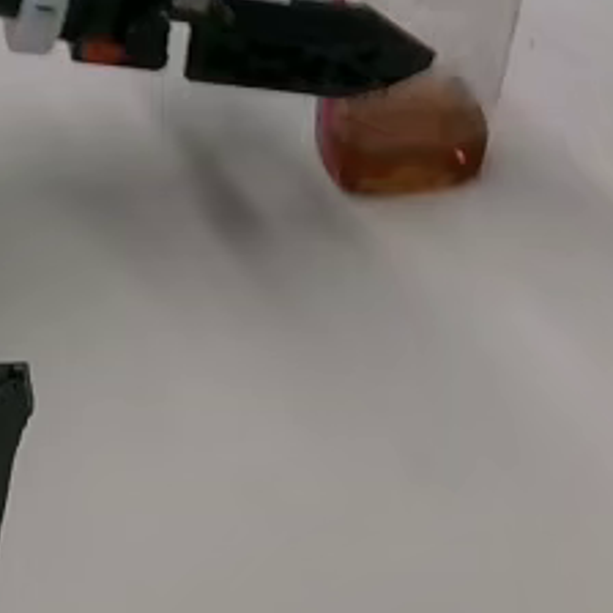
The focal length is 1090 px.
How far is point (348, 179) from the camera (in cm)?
36.8
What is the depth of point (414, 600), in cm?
25.2
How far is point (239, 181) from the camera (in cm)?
37.3
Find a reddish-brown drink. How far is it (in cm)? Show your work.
Location: (400, 138)
Endpoints: (321, 160), (486, 120)
Size in the image = √((486 − 321)² + (160 − 120)²) = 170 px
True size ≈ 5.8 cm
Distance from the camera = focal length × true size / size in the image = 1090 × 5.8 / 170 = 37.2 cm
